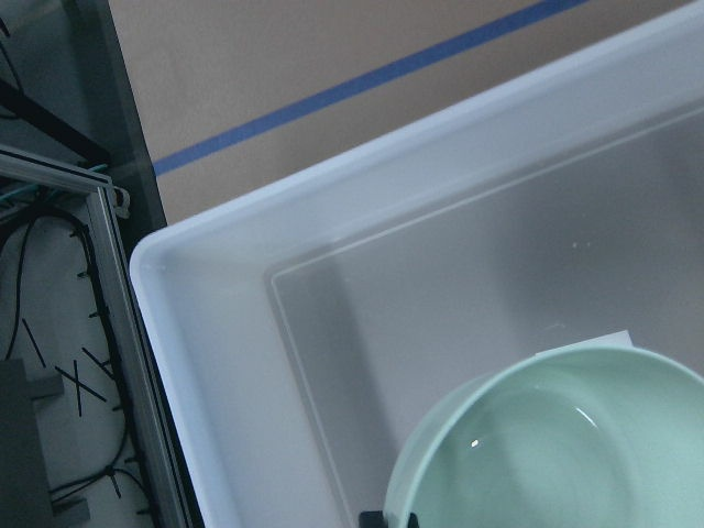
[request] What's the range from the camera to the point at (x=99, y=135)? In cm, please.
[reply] 129.1 cm
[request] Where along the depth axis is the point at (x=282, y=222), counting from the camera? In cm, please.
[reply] 23.0 cm
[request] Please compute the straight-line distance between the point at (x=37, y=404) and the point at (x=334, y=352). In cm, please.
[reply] 113.6 cm
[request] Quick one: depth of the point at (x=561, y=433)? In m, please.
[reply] 0.214 m
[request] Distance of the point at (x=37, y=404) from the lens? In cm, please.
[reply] 114.6 cm
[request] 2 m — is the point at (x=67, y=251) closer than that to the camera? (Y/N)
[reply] Y
